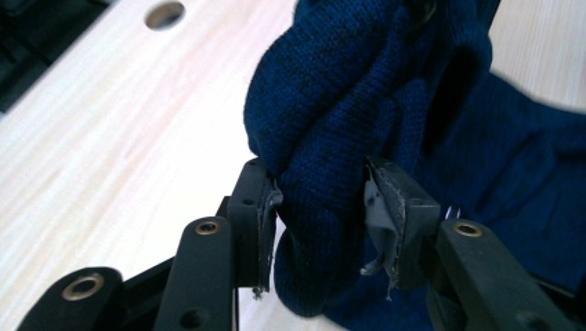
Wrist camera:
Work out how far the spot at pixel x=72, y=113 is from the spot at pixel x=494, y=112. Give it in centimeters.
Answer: Around 39.0 centimeters.
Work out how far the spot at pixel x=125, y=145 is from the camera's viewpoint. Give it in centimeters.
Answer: Around 27.7 centimeters.
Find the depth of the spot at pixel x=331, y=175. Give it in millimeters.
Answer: Around 97 millimeters.
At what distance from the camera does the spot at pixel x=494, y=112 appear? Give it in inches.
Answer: Around 9.0 inches.
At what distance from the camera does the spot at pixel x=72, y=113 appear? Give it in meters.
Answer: Around 0.307 meters.
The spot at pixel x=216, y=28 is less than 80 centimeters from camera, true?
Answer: Yes.
